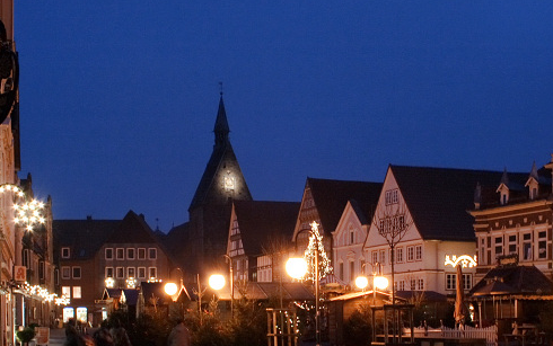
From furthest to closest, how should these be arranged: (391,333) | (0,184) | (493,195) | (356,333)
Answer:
(493,195), (356,333), (0,184), (391,333)

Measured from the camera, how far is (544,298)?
42350mm

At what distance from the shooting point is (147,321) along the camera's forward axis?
45219 mm

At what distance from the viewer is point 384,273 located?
77.4m

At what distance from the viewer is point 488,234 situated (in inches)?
2672

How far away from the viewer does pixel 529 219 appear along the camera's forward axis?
63230 millimetres

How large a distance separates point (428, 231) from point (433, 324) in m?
18.7

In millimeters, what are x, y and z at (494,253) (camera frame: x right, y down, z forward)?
(13512, 4955, 67127)

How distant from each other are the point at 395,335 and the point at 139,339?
25.0m

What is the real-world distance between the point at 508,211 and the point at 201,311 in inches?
1315

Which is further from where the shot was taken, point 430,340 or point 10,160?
point 10,160

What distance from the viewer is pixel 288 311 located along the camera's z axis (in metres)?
30.6

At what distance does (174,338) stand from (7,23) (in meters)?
15.0

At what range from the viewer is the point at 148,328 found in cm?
4483

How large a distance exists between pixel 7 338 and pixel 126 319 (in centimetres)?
935

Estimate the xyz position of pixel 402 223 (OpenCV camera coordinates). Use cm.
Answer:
(843, 340, 7306)

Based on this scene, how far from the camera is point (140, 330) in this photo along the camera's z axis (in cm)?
4601

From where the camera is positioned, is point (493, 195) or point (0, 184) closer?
point (0, 184)

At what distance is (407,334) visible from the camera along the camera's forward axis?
1882 inches

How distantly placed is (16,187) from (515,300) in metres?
21.6

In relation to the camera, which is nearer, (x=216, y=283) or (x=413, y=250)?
(x=216, y=283)

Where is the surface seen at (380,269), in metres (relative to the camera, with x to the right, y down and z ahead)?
(6.98, 6.50, 72.99)

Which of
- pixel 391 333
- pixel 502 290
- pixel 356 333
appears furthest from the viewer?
pixel 356 333
